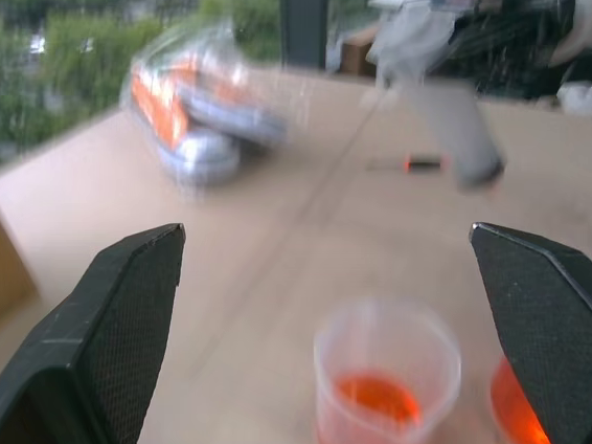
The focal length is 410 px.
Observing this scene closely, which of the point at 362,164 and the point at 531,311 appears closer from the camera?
the point at 531,311

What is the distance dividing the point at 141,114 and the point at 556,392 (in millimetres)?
530

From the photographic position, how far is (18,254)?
324 millimetres

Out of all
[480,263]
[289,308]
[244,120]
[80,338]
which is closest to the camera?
[80,338]

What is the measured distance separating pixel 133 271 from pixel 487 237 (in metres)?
0.079

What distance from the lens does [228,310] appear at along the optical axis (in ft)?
1.079

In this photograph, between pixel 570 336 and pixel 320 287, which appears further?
pixel 320 287

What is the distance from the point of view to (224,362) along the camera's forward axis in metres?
0.291

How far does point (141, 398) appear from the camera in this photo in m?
0.072

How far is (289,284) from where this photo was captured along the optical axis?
35.0 cm

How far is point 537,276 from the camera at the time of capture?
0.251ft

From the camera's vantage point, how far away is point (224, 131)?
17.99 inches

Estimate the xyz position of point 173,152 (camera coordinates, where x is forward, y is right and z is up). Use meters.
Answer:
(0.455, -0.136, 0.077)

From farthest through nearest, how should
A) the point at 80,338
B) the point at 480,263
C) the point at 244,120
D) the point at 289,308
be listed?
the point at 244,120 > the point at 289,308 > the point at 480,263 > the point at 80,338

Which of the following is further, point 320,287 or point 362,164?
point 362,164

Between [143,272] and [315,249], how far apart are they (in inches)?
12.23

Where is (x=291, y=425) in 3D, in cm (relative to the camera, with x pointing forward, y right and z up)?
(25.6, -0.3, -12.6)

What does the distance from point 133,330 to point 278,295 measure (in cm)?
27.4

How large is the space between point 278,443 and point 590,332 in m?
0.226

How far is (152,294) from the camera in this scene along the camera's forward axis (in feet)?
0.258

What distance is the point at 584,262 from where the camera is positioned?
7.2cm

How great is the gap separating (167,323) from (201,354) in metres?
0.226

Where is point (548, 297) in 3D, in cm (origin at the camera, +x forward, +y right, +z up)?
(7.2, 4.4, -1.3)
